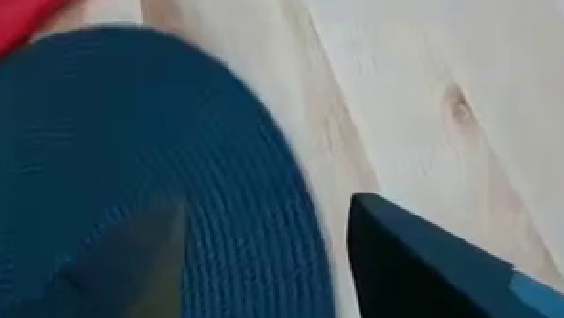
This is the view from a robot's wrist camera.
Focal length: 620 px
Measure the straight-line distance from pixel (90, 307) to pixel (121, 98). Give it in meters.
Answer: Looks like 0.289 m.
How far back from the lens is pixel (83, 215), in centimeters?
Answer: I'd estimate 32.1 cm.
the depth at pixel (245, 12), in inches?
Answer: 12.9 in from the camera.
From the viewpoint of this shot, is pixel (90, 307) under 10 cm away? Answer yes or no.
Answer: Yes
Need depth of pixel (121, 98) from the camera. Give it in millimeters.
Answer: The camera is 342 mm from pixel (121, 98).
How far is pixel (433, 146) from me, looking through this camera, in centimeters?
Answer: Pixel (433, 146) sits about 25.5 cm away.
